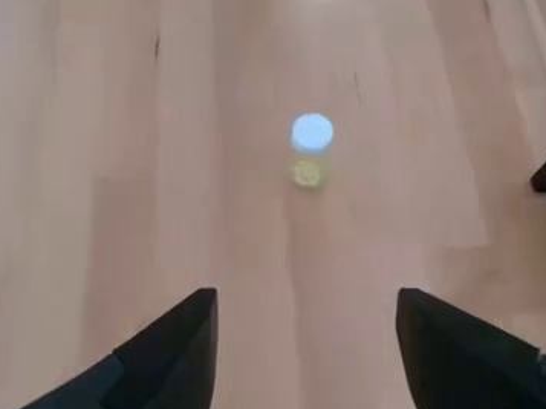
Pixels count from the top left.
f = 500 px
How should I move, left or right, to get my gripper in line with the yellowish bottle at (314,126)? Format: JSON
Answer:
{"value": "right"}
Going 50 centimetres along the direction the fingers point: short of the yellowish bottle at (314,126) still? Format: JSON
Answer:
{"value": false}
